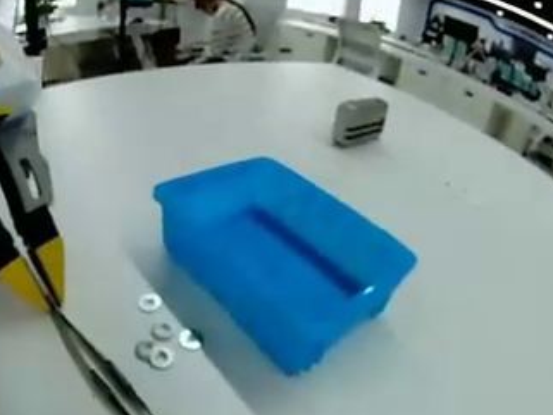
<question>Quick one: depth of point (74, 264)?</question>
<answer>about 25 cm</answer>
<question>How far does the camera sit from point (417, 205)?</question>
<answer>about 43 cm</answer>
<question>How far is point (24, 326) to point (181, 202)?</question>
<answer>about 15 cm</answer>
<question>How far back from the lens is point (507, 279)?</question>
<answer>about 34 cm</answer>
